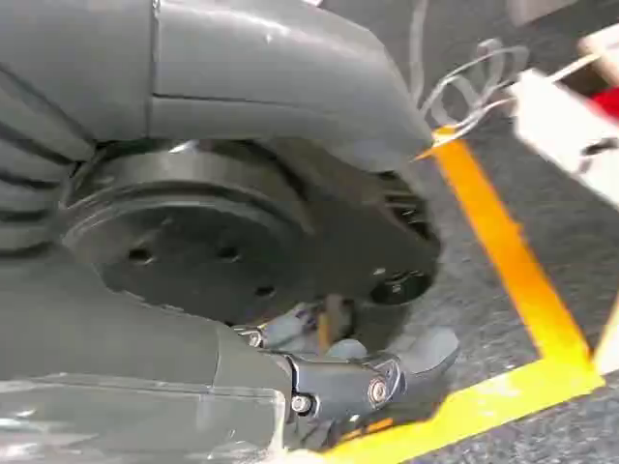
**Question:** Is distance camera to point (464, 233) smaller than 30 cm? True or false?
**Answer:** False

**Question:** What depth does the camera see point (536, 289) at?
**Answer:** 58.4 cm

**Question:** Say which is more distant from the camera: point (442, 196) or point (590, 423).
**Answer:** Point (442, 196)

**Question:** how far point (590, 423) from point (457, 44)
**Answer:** 82.0 cm

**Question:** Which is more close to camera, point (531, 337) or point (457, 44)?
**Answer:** Point (531, 337)

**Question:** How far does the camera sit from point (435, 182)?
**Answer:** 74.5 cm

